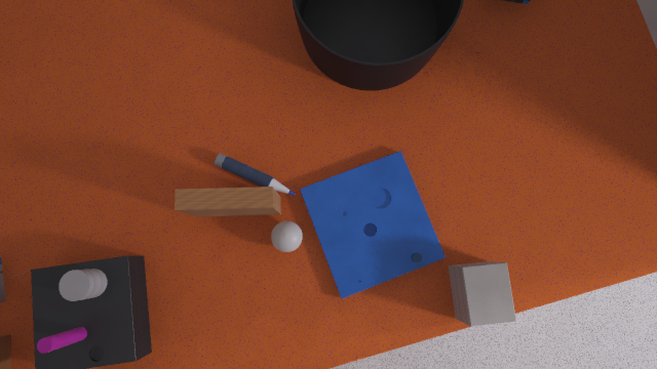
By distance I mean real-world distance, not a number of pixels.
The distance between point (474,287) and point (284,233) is 23.4 cm.
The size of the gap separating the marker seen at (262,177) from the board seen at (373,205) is 0.7 cm.
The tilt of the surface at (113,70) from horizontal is 0°.
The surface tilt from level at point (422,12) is 0°.
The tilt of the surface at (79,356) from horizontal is 0°.
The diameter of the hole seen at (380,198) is 2.8 cm.
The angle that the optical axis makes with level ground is 81°.
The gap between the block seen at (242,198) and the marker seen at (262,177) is 0.5 cm.
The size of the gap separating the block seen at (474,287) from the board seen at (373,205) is 1.2 cm.
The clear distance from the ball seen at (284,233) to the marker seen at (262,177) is 3.6 cm.
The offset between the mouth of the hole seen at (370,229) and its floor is 0.7 cm.
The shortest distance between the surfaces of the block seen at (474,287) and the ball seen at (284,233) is 19.3 cm.
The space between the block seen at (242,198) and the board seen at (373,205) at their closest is 2.8 cm.
